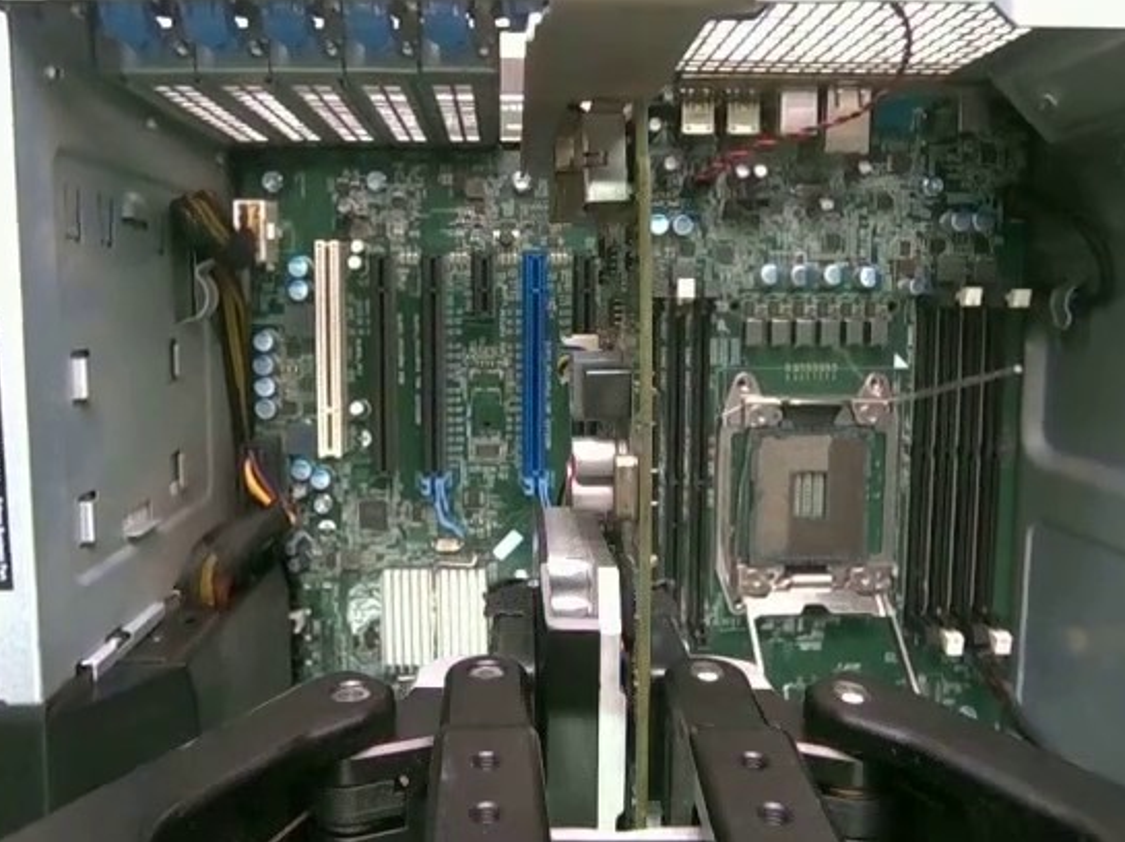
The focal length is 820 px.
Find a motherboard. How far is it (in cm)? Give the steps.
Location: (438, 395)
Edges: (254, 377), (1009, 407)
Span in the image = √((1009 - 254)² + (407 - 377)²) = 756 px
Real span ≈ 31.4 cm
Distance = focal length × real span / span in the image = 820 × 31.4 / 756 = 34.1 cm
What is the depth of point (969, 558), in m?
0.34
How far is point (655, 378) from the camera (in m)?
0.34
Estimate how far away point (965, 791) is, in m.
0.09
